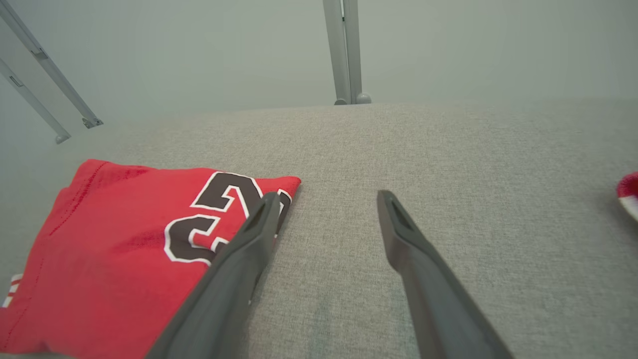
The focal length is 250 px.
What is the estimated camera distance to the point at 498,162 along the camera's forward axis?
0.22 meters

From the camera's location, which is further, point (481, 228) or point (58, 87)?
point (58, 87)

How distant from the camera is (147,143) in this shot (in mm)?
370

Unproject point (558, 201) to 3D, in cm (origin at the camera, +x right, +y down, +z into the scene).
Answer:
(18.3, 1.7, 18.3)

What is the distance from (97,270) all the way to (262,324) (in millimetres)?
115

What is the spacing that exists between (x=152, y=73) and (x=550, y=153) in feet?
3.12

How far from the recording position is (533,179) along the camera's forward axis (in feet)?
0.66

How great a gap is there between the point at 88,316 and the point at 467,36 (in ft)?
2.30

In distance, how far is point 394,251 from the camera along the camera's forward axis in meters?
0.09

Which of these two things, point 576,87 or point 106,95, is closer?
point 576,87

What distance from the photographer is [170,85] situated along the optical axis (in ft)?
2.51

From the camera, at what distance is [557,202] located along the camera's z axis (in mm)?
183

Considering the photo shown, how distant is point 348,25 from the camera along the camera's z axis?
55.2 cm

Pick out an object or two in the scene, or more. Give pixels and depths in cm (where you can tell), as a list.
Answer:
- garment (115, 249): 16.1 cm
- cloth (628, 194)

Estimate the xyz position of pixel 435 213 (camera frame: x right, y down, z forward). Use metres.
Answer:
(0.091, 0.028, 0.192)

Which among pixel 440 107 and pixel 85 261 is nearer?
pixel 85 261

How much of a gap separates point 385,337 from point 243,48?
0.69 m

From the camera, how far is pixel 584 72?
49.2 cm
